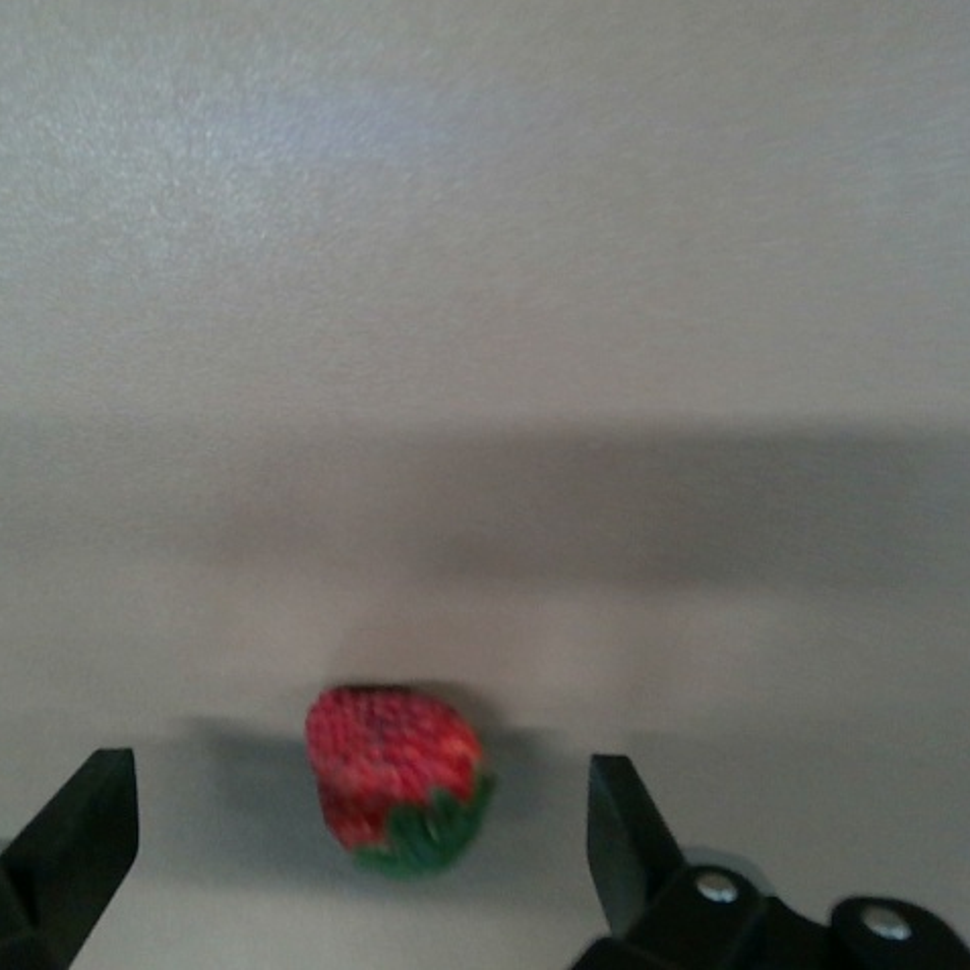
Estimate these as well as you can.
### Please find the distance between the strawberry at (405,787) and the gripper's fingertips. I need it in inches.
0.8

